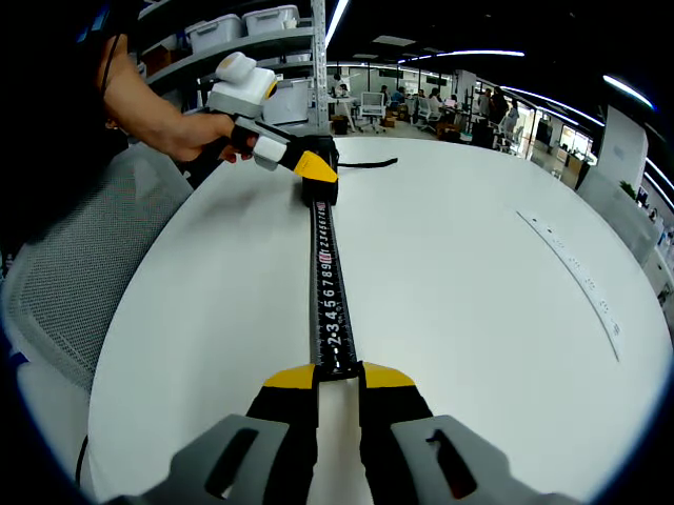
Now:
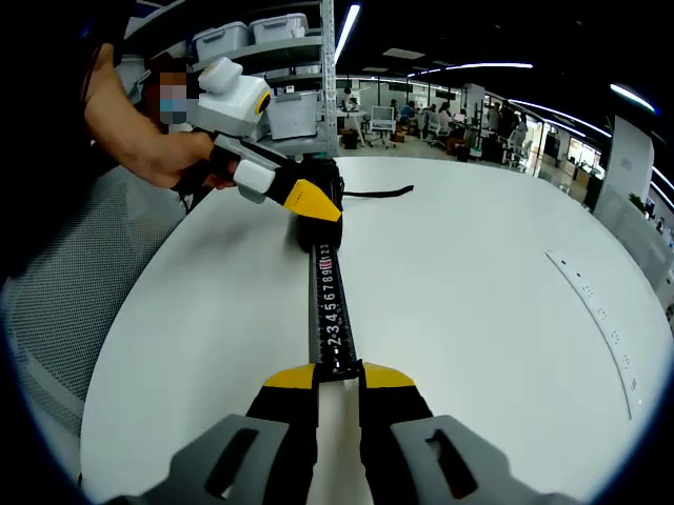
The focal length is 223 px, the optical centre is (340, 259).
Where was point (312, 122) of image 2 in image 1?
[303, 108]
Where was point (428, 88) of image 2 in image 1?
[418, 74]
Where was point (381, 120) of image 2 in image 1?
[371, 106]
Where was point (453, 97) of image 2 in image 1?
[444, 83]
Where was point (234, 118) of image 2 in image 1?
[250, 103]
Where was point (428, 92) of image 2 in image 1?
[418, 78]
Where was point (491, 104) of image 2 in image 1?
[482, 90]
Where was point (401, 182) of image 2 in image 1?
[392, 156]
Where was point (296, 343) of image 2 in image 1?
[306, 268]
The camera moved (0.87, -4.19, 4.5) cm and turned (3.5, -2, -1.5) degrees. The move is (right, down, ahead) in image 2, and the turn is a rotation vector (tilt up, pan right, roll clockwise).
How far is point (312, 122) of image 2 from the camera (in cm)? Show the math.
In image 1: (303, 108)
Lens distortion: too large to triangulate
Depth by eye ≈ 102.8 cm
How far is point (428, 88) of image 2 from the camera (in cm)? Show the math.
In image 1: (418, 74)
Lens distortion: too large to triangulate
Depth by eye ≈ 441.4 cm
